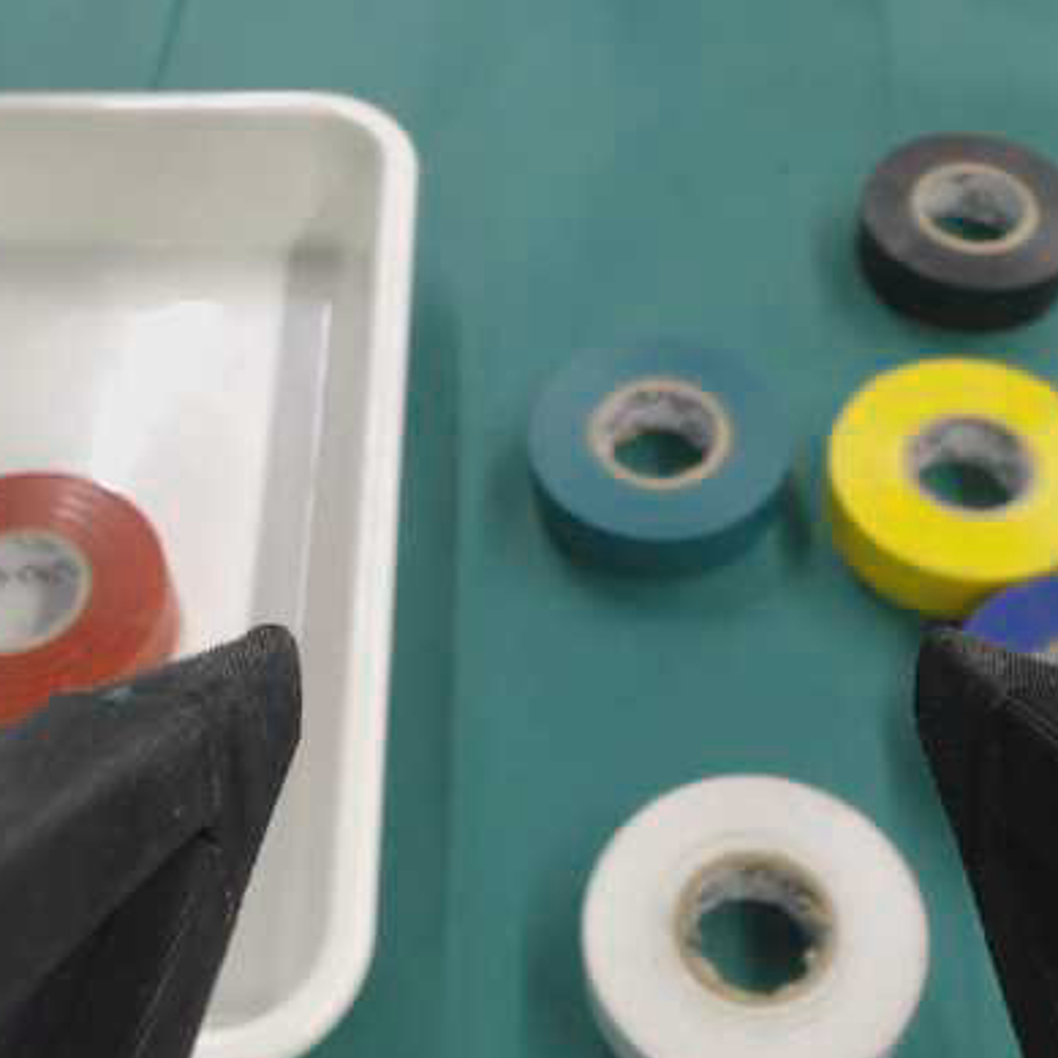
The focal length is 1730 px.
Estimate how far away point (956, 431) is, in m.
0.476
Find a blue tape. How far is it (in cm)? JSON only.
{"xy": [689, 520], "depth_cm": 45.0}
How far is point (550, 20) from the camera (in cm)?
59.3
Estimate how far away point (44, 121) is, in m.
0.499
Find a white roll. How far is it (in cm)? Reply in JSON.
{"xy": [738, 1056], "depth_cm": 36.7}
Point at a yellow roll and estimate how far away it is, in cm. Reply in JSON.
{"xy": [931, 553], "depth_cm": 44.6}
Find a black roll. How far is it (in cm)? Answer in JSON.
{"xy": [975, 221], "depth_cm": 53.5}
